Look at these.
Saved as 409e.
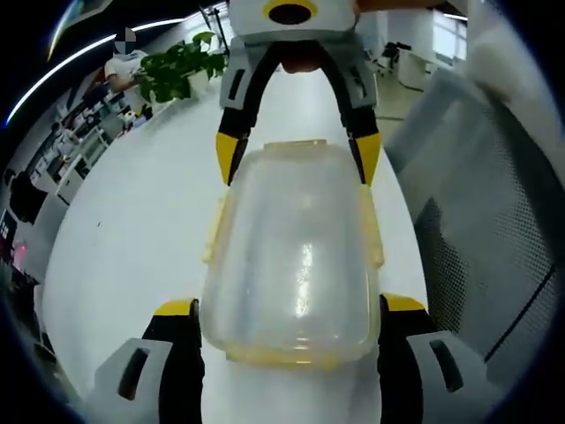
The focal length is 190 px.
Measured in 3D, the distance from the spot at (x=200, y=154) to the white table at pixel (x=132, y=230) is 0.191 meters.
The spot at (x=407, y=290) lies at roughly 0.145 meters from the camera.
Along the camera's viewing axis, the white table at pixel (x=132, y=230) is 0.239 meters out.
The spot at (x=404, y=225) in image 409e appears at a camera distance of 0.185 meters.
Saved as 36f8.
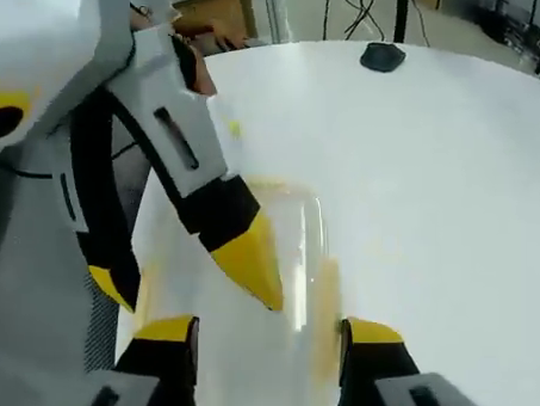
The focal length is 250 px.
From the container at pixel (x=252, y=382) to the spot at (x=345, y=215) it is 0.170 meters.
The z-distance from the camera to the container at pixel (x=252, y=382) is 0.165 meters.
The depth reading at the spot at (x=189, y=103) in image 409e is 0.566 meters.
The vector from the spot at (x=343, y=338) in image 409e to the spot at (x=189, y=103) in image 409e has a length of 0.810 meters.
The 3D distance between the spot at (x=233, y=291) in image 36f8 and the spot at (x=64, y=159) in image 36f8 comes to 0.166 meters.
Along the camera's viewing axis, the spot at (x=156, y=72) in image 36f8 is 0.078 meters out.
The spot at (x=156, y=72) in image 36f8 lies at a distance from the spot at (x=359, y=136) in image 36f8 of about 0.249 meters.
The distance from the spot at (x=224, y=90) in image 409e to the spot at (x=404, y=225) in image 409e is 0.228 meters.
